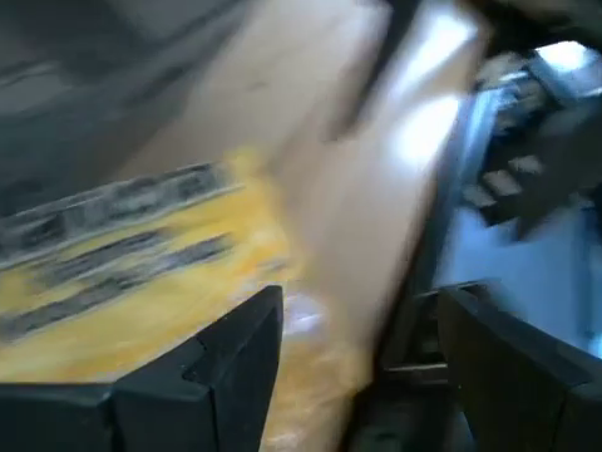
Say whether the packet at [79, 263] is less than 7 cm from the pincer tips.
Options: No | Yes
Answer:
No
